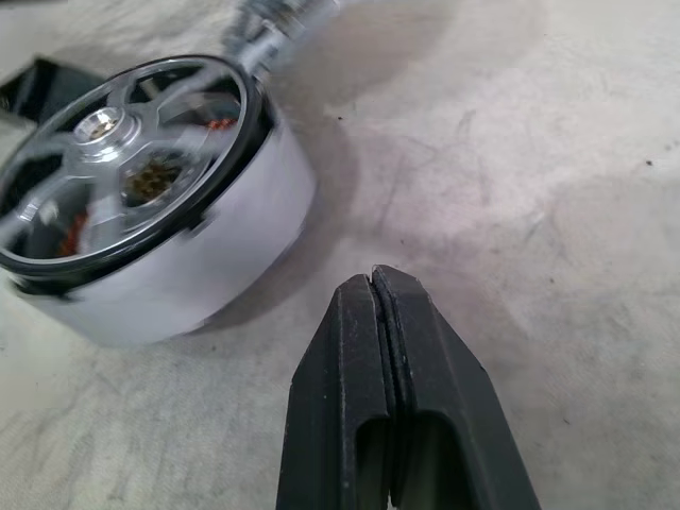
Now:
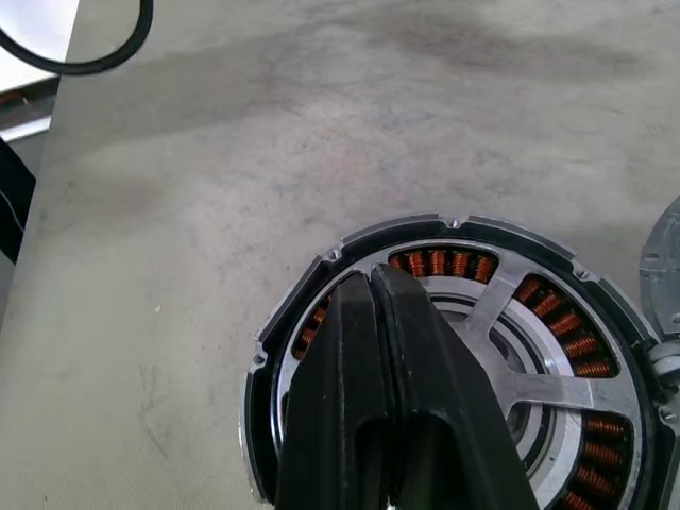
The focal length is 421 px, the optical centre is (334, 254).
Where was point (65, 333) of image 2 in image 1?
out of view
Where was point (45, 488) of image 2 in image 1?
out of view
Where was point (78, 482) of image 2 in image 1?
out of view
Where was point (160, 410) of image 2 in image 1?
out of view
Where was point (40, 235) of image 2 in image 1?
out of view
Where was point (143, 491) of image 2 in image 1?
out of view
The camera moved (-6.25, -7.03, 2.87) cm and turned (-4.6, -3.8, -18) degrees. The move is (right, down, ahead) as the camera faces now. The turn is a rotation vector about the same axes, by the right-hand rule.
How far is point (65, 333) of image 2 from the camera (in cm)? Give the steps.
Match in image 1: out of view, so can't triangulate
Depth ≈ 13.5 cm
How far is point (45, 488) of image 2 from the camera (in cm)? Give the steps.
Match in image 1: out of view, so can't triangulate
Depth ≈ 11.1 cm
